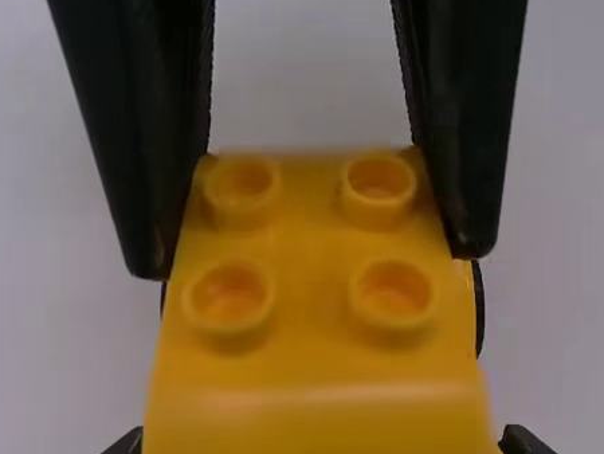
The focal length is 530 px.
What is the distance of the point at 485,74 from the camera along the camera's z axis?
0.054 metres

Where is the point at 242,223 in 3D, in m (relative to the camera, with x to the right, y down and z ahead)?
(-0.007, 0.000, 0.066)

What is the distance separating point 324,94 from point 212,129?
0.039 m

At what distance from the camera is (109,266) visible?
139 mm

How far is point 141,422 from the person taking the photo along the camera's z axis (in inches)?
4.30

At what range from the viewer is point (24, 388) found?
0.118 meters

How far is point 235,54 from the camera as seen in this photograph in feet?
0.657

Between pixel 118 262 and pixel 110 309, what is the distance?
0.015 m

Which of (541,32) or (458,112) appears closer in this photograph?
(458,112)

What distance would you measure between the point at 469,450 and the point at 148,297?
0.096 metres

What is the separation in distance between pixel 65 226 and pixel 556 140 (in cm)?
14.6

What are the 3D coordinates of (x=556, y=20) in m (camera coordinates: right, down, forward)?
(0.096, -0.078, 0.200)

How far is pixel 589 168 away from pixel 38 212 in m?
0.160

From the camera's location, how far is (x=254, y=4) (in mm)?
223

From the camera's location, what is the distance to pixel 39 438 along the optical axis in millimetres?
110

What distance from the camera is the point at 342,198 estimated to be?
0.066 meters

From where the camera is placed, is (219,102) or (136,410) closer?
(136,410)

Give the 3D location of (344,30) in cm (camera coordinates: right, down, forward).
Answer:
(1.6, -7.5, 20.5)

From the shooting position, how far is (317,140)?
6.51 inches

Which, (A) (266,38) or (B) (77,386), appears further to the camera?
(A) (266,38)

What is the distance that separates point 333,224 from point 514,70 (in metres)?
0.027

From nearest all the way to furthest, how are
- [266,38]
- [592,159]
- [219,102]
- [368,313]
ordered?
[368,313], [592,159], [219,102], [266,38]

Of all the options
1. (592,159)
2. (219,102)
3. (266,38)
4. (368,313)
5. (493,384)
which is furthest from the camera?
(266,38)
